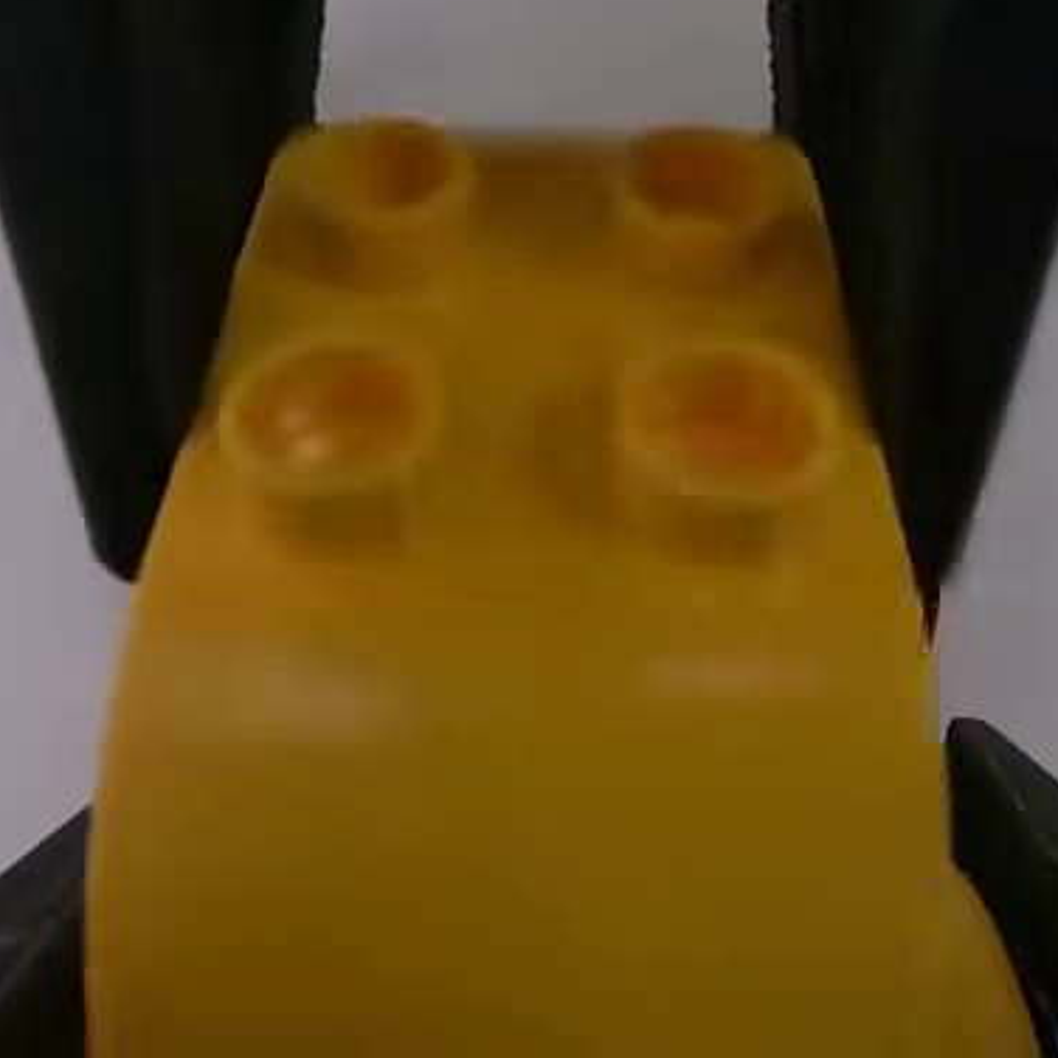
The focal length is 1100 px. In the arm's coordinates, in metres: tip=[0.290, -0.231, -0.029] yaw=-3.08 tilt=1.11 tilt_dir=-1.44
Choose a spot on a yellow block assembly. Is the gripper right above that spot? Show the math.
Yellow block assembly: at (550, 808)
Spot straight below the gripper: (564, 791)
Offset right in the image ≈ 0.005 m
Offset up in the image ≈ -0.014 m
Image right, in the arm's axes = (cos(yaw), sin(yaw)) = (cos(-3.08), sin(-3.08)) = (-0.998, -0.062)
Image up, in the arm's axes = (-sin(yaw), cos(yaw)) = (0.062, -0.998)
Move = offset right * image right + offset up * image up = 0.005 * (-0.998, -0.062) + (-0.014) * (0.062, -0.998) = (-0.006, 0.014) m
New position = tip + move = (0.290, -0.231) + (-0.006, 0.014) = (0.284, -0.217) m
Distance to move = sqrt((-0.006)^2 + 0.014^2) = 0.015 m
Lined up (within 0.02 m)? 0.015 < 0.02, so yes
